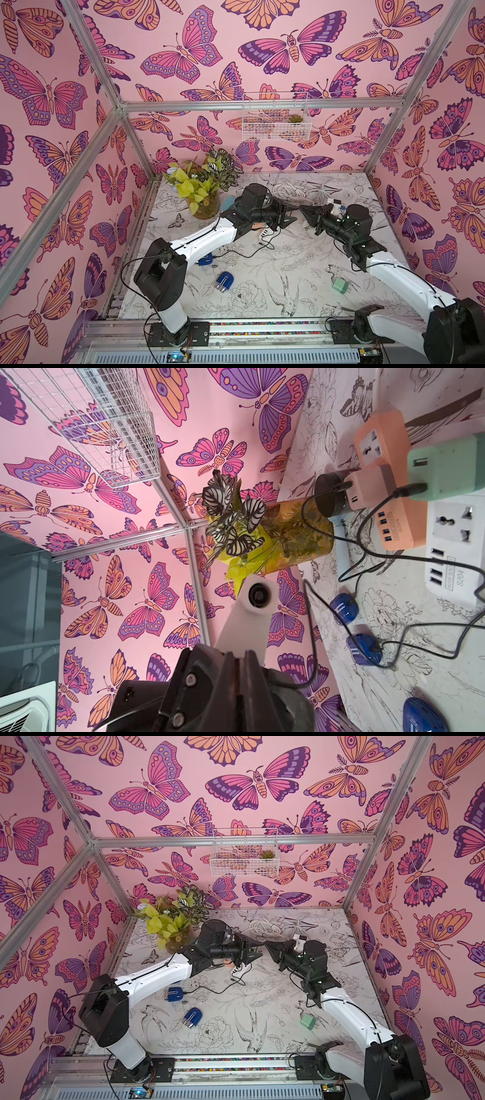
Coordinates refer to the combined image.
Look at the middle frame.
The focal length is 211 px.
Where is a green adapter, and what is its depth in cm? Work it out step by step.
Position in the image: (448, 464)
Opposite edges: (445, 440), (457, 495)
Size in the image = √((457 − 445)² + (495 − 440)²) = 56 px
True size ≈ 4.0 cm
Depth = focal length × true size / size in the image = 211 × 4.0 / 56 = 15.1 cm
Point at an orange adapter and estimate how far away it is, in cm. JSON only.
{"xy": [369, 488], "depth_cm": 24.4}
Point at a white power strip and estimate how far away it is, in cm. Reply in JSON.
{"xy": [477, 516], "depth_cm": 17.7}
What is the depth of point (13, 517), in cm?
64.3
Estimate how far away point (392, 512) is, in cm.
26.1
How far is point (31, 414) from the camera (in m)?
0.41
